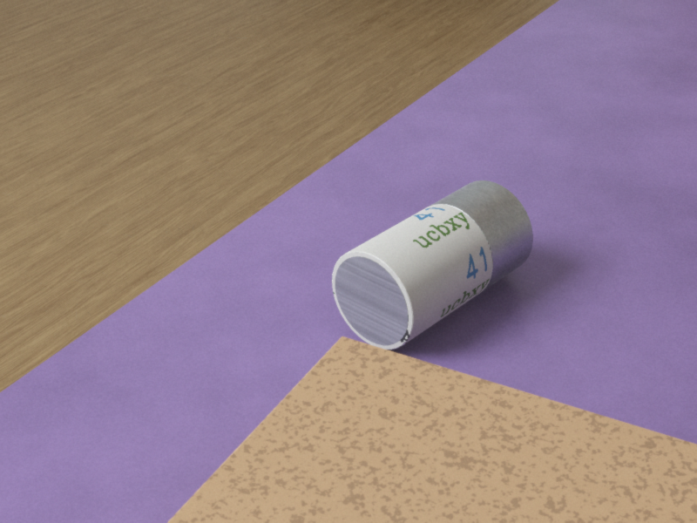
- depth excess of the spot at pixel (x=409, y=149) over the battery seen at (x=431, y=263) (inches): 4
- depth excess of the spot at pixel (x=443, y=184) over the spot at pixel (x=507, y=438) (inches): 5
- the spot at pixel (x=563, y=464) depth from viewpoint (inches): 8
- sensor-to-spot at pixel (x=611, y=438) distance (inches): 8
